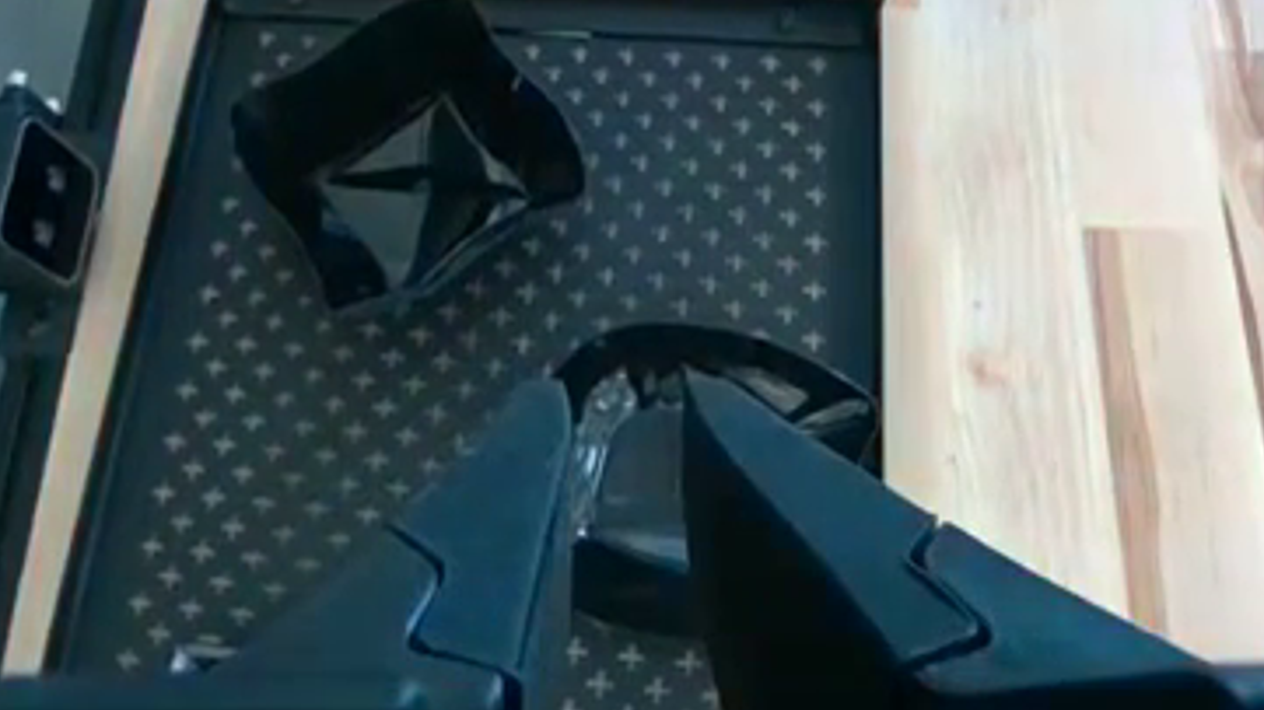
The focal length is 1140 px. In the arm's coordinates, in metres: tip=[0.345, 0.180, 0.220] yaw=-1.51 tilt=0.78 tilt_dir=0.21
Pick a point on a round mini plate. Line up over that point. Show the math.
Round mini plate: at (628, 372)
Where the gripper would land: (704, 640)
Error right in the image ≈ -0.017 m
Error up in the image ≈ 0.069 m
Image right, in the arm's axes = (cos(yaw), sin(yaw)) = (cos(-1.51), sin(-1.51)) = (0.061, -0.998)
Image up, in the arm's axes = (-sin(yaw), cos(yaw)) = (0.998, 0.061)
Move = error right * image right + error up * image up = -0.017 * (0.061, -0.998) + 0.069 * (0.998, 0.061) = (0.068, 0.021) m
Goal = tip + move = (0.345, 0.180) + (0.068, 0.021) = (0.413, 0.201) m
Length of the move = sqrt(0.068^2 + 0.021^2) = 0.071 m
Already lined up (within 0.02 m)? 0.071 >= 0.02, so no
